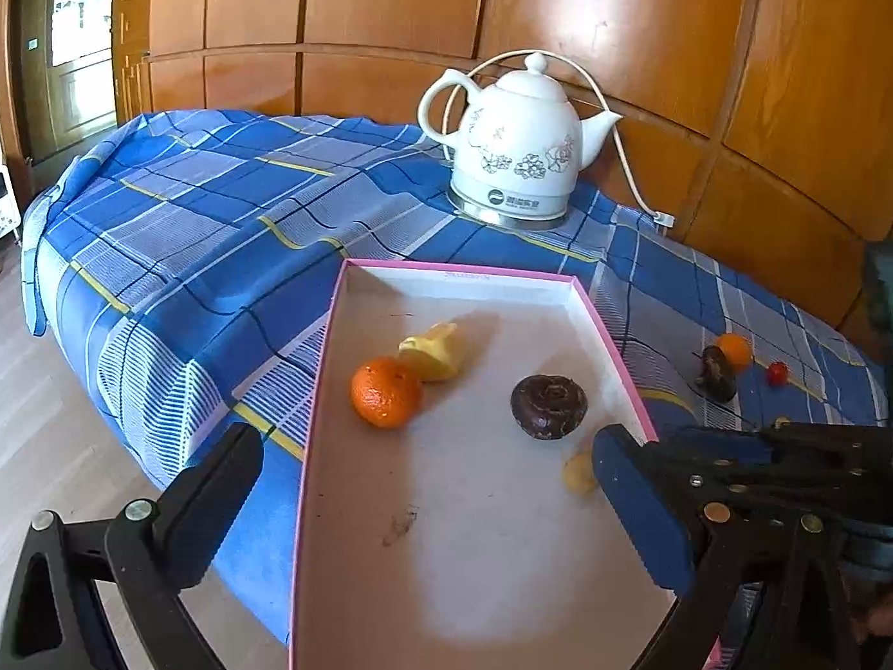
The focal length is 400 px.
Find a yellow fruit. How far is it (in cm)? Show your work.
Location: (433, 351)
Edge pixels: (423, 332), (445, 380)
Apparent span = sqrt((445 - 423)^2 + (380 - 332)^2) = 53 px
True span ≈ 3.2 cm
Distance = focal length * true span / apparent span = 400 * 3.2 / 53 = 24.2 cm
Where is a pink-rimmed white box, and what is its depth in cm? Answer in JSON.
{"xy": [327, 350], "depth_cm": 22.6}
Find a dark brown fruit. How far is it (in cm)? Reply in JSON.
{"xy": [547, 406], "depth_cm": 20.9}
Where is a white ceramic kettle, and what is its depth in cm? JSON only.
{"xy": [514, 144], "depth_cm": 37.6}
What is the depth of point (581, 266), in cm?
37.3
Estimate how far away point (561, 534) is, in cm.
17.3
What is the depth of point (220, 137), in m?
0.596
